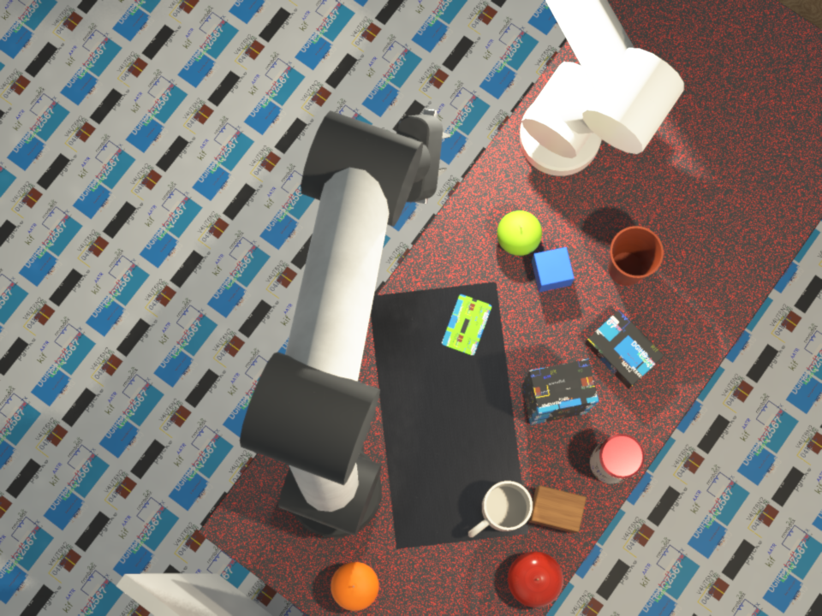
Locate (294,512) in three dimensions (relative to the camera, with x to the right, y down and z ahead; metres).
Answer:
(-0.170, 0.296, 1.975)

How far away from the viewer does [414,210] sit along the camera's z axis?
2.821 metres

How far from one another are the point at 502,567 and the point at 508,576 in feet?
0.124

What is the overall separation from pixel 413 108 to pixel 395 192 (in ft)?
4.200

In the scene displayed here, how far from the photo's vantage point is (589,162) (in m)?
2.182

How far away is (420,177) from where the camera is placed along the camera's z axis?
5.855 ft

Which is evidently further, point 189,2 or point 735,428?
point 189,2

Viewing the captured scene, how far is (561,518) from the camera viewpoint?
2024mm

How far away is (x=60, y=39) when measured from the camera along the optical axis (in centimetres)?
290.0

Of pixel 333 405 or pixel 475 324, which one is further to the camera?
pixel 475 324

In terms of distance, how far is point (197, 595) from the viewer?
85.07 inches

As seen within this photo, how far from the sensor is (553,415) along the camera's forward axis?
204.0 cm

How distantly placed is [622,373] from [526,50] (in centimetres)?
102.5

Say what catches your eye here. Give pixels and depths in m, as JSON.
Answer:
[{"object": "mug", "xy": [504, 507], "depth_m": 2.092}, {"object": "block", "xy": [557, 509], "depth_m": 2.027}]

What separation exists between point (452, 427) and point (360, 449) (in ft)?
2.088

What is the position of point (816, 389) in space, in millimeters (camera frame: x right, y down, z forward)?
(817, 165, 2742)

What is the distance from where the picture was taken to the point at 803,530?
2688 millimetres

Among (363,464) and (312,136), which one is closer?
(363,464)
